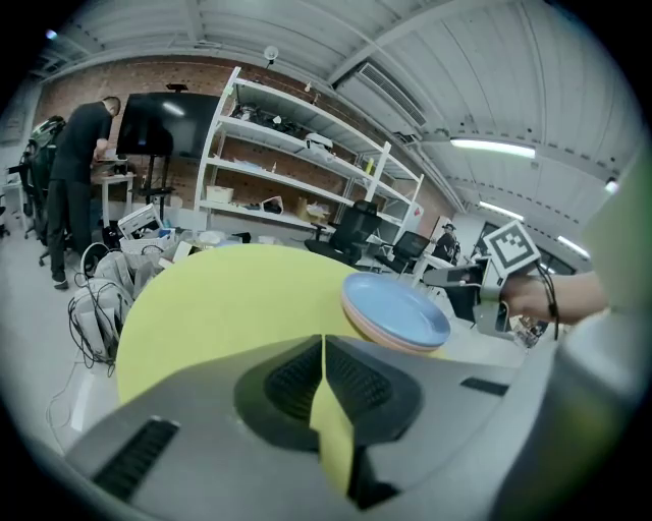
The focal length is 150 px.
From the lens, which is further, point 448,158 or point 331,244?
point 448,158

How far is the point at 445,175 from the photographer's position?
3.22 metres

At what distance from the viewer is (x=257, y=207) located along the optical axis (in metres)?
1.59

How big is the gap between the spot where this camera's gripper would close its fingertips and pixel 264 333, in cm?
12.5

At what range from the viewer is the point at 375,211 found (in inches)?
65.92

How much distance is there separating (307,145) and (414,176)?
181.2 centimetres

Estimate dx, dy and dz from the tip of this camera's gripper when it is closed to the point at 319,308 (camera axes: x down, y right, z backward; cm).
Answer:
(3.6, -1.6, -16.5)

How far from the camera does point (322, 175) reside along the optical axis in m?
2.19

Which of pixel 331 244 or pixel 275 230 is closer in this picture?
pixel 331 244

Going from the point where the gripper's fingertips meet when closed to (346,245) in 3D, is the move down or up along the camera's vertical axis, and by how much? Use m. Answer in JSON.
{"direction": "up", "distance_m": 0.222}

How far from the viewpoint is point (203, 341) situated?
0.14 m

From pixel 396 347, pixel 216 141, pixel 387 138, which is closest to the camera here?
pixel 396 347

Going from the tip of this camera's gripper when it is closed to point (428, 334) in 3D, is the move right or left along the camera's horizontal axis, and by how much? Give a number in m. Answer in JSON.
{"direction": "right", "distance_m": 0.215}

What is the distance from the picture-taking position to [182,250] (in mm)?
736

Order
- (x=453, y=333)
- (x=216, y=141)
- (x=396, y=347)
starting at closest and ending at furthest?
(x=396, y=347) → (x=216, y=141) → (x=453, y=333)

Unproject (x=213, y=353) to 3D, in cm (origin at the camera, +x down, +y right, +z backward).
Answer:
(10.3, -12.1, -13.3)

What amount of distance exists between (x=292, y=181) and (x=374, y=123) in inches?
73.60

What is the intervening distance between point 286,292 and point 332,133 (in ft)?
7.51

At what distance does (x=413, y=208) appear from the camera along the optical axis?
2.48 m

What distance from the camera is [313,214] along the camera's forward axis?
69.58 inches

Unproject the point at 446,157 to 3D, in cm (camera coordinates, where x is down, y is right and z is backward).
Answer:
(-224.5, 266.9, -242.2)

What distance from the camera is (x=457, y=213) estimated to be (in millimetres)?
4424

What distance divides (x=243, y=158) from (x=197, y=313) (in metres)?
2.23

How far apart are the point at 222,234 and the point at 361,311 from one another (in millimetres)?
1746

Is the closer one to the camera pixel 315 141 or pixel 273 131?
pixel 273 131

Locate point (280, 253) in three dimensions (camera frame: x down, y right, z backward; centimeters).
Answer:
(-1.9, -12.6, -44.2)

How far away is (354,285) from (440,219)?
5296 millimetres
